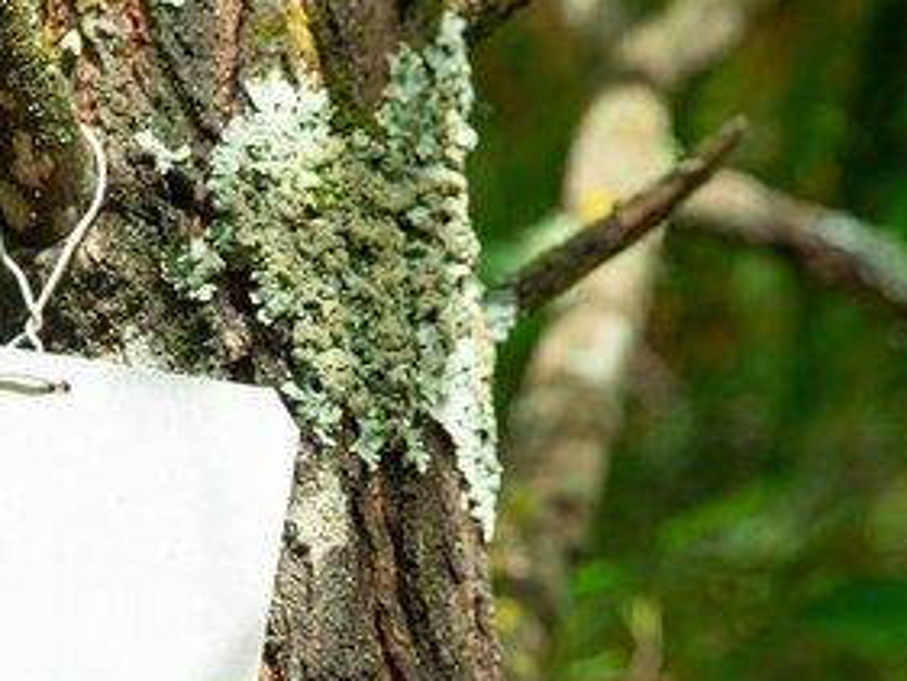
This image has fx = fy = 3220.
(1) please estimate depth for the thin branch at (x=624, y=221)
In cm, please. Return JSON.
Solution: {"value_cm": 66.0}
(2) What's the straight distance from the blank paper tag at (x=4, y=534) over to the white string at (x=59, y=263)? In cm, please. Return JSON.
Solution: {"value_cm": 4.7}
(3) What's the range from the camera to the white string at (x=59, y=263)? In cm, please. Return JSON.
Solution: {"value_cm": 55.0}
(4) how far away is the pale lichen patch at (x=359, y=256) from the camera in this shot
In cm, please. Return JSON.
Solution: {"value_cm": 57.2}
